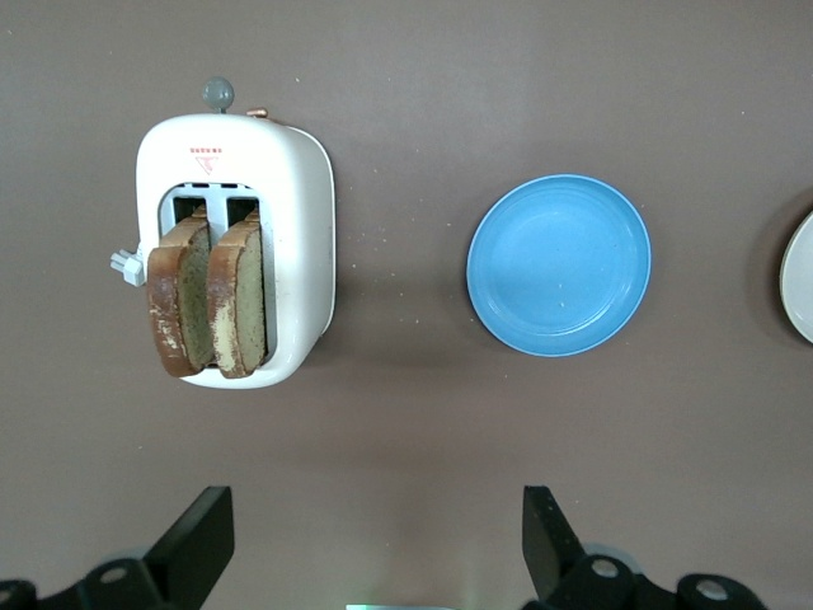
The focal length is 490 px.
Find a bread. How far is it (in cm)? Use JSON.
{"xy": [175, 266], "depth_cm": 32.6}
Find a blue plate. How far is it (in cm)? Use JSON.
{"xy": [560, 257], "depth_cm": 54.6}
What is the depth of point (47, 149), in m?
0.52
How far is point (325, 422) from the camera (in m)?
0.60
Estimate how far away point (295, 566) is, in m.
0.66
